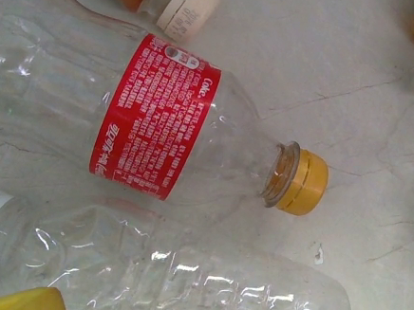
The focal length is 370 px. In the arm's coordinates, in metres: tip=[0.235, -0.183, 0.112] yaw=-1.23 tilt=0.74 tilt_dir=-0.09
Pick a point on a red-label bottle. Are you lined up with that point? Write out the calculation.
Red-label bottle: at (154, 114)
Spot straight below the gripper: (206, 288)
Offset right in the picture: about -0.023 m
Offset up in the picture: about 0.059 m
Picture right, in the arm's axes = (cos(yaw), sin(yaw)) = (cos(-1.23), sin(-1.23)) = (0.334, -0.942)
Picture up, in the arm's axes = (-sin(yaw), cos(yaw)) = (0.942, 0.334)
Move = offset right * picture right + offset up * picture up = -0.023 * (0.334, -0.942) + 0.059 * (0.942, 0.334) = (0.048, 0.041) m
Target = tip + move = (0.235, -0.183) + (0.048, 0.041) = (0.283, -0.142) m
Length of the move = sqrt(0.048^2 + 0.041^2) = 0.063 m
Lined up (within 0.02 m)? 0.063 >= 0.02, so no
